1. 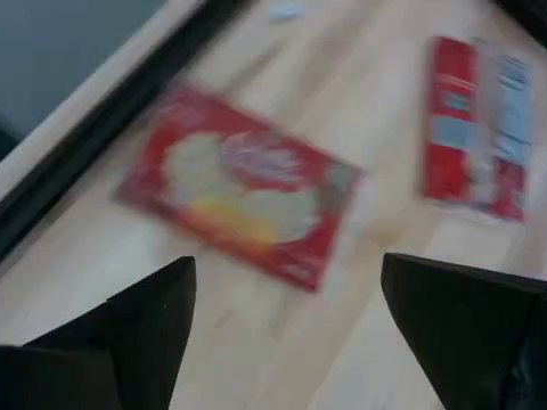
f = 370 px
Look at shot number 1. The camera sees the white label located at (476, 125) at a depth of 14 in.
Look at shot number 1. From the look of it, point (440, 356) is 3 in from the camera.
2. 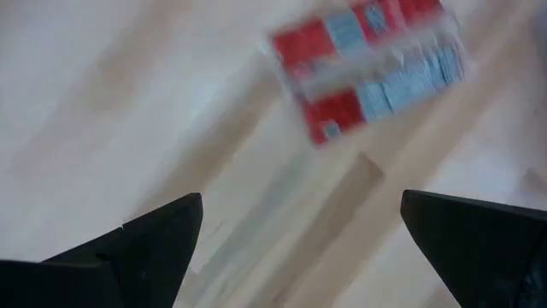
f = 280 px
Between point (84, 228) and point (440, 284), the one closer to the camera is point (84, 228).
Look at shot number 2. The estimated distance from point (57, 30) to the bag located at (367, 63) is 11 in.
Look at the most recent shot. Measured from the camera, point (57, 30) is 9 in away.
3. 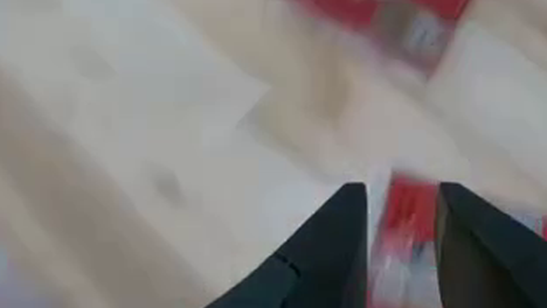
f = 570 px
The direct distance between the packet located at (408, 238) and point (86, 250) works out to 6 in.
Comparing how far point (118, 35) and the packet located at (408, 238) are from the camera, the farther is point (118, 35).
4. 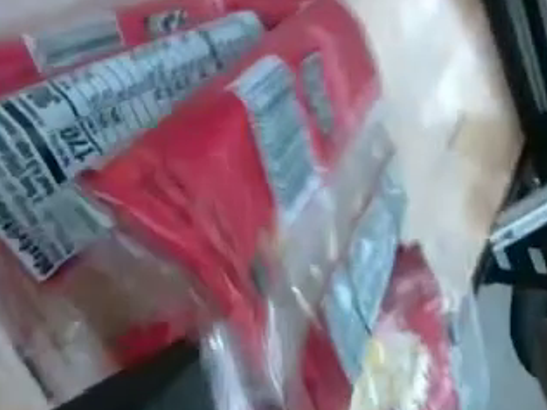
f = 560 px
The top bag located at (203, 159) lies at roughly 6 in from the camera.
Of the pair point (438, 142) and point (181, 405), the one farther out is point (438, 142).
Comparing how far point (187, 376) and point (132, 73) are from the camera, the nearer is point (187, 376).
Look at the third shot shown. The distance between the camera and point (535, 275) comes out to 3 in.
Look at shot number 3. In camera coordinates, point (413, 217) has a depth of 11 in.
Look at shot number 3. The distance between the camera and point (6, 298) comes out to 11 in.
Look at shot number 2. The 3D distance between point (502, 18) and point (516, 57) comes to 2 in.
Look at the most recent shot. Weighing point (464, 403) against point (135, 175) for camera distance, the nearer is point (135, 175).
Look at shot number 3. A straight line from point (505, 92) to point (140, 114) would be 8 in long.
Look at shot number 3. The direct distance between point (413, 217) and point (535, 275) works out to 8 in.
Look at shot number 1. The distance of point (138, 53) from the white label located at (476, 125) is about 13 in.
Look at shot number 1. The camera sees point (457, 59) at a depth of 15 in.
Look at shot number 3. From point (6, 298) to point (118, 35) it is 6 in.
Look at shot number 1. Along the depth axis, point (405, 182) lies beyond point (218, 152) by 2 in.
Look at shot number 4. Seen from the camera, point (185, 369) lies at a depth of 3 in.
